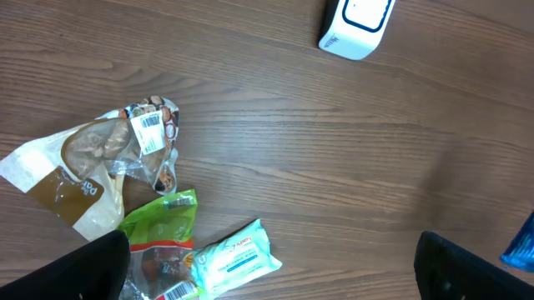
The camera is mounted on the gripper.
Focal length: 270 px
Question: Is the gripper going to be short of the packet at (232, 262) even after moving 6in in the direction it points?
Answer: Yes

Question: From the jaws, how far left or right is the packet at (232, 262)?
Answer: Left: 2.1in

